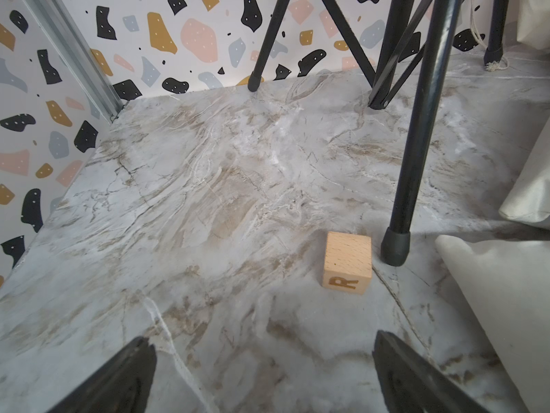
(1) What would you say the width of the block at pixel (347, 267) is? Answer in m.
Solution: 0.029 meters.
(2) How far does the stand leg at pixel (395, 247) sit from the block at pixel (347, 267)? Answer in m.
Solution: 0.040 meters.
